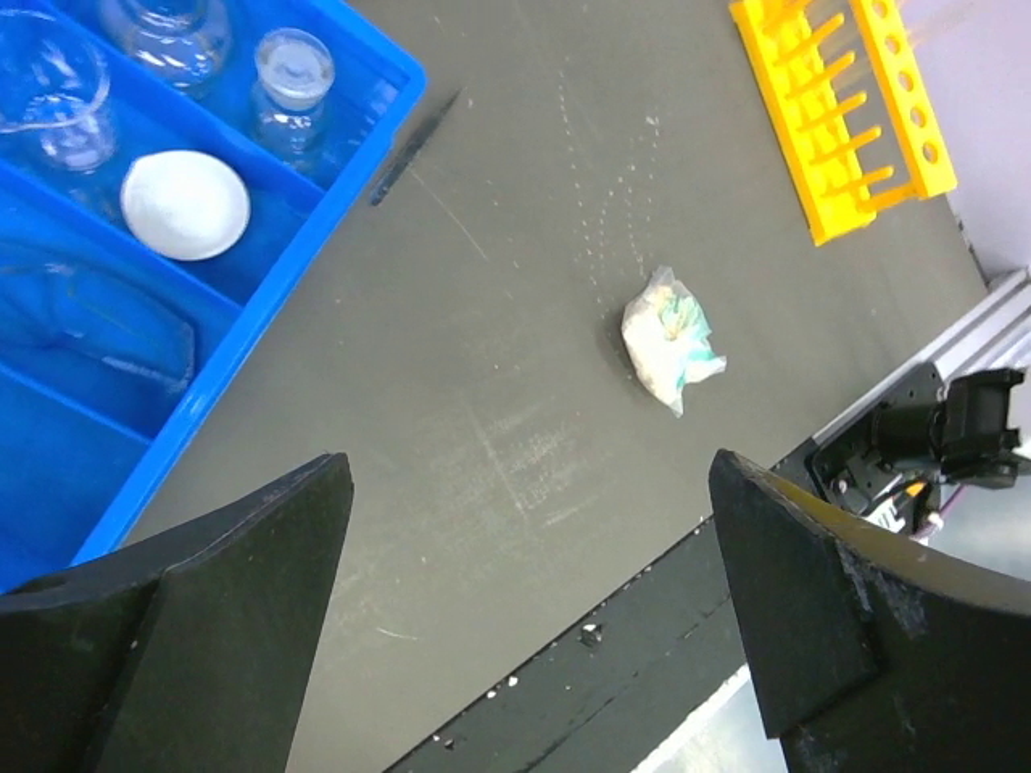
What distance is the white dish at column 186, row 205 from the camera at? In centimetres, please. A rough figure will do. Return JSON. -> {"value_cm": 36}
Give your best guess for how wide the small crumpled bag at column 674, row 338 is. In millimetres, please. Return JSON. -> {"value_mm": 69}
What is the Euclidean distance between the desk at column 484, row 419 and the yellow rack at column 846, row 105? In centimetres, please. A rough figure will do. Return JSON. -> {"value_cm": 42}
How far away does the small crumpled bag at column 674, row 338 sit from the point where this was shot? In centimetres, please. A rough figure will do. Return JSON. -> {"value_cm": 47}
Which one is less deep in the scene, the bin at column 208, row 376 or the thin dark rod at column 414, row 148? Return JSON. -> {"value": "bin"}
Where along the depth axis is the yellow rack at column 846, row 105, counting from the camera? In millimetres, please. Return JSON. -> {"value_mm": 539}
